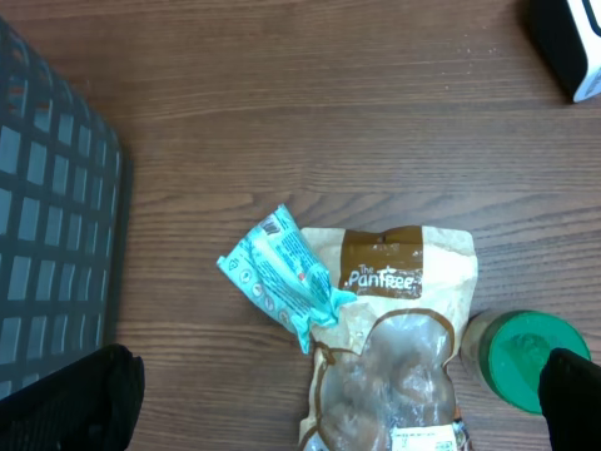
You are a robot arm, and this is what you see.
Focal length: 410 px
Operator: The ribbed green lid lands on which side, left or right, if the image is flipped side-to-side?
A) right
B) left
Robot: B
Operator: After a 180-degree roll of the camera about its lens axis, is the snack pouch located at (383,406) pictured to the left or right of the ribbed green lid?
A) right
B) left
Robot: A
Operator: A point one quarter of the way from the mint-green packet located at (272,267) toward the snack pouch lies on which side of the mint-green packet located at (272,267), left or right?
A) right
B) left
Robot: A
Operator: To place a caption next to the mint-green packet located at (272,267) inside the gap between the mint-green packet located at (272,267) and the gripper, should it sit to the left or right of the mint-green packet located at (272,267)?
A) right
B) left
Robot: A
